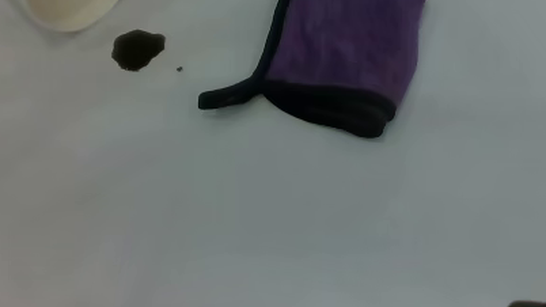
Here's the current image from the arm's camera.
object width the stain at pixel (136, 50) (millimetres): 38
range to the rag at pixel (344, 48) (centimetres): 57.8
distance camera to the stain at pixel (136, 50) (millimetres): 612
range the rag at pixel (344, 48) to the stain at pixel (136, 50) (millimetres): 156
